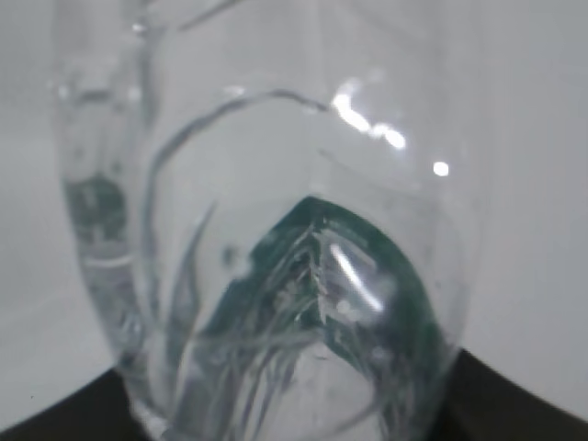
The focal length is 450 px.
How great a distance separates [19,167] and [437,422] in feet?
0.708

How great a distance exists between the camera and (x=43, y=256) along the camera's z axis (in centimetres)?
22.3

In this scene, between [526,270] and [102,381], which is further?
[526,270]

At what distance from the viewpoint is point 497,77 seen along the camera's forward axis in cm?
36.5

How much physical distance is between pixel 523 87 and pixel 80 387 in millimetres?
375

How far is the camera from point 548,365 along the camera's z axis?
0.365 meters

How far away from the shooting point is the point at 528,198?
36.5 centimetres

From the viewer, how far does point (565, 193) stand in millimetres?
355

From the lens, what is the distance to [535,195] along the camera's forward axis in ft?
1.190

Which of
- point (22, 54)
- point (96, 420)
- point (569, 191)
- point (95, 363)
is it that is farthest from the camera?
point (569, 191)

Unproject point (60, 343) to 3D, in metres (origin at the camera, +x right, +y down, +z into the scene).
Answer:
(-0.125, 0.074, 0.241)

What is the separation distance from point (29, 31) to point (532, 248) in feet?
1.207

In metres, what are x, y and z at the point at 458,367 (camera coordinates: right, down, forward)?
(0.028, 0.028, 0.079)

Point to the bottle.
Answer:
(276, 230)

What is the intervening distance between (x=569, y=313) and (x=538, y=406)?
0.349 metres

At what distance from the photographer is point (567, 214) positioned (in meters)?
0.356

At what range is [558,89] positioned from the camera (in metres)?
0.352

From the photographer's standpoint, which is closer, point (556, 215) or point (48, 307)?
point (48, 307)
